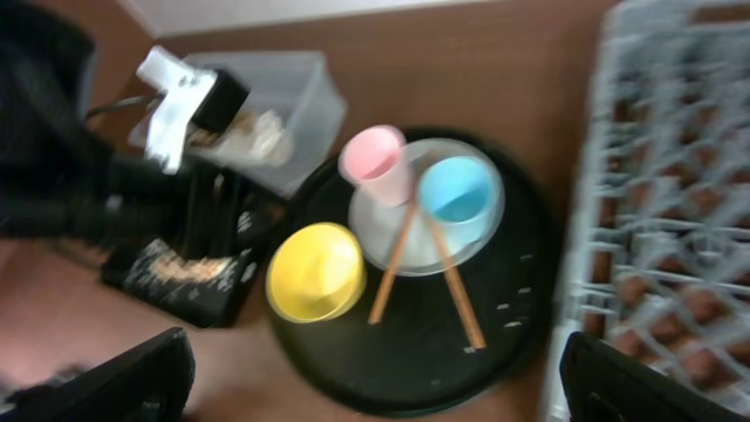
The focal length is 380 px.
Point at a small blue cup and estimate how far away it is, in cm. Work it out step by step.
Position in the image: (457, 194)
Edge pixels: (435, 219), (491, 172)
Span in pixels = sqrt((491 - 435)^2 + (219 - 172)^2) = 73 px
Physical span ≈ 7.8 cm
Depth = focal length * physical span / span in pixels = 380 * 7.8 / 73 = 40.6 cm
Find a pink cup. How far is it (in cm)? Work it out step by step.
Position in the image: (373, 164)
Edge pixels: (375, 127), (375, 198)
Span in pixels = 198 - 127 = 71 px
Physical span ≈ 8.6 cm
Depth = focal length * physical span / span in pixels = 380 * 8.6 / 71 = 46.0 cm
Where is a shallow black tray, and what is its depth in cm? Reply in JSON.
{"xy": [396, 368], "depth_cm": 41.3}
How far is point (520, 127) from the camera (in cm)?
50.0
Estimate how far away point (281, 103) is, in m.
0.689
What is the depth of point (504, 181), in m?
0.463
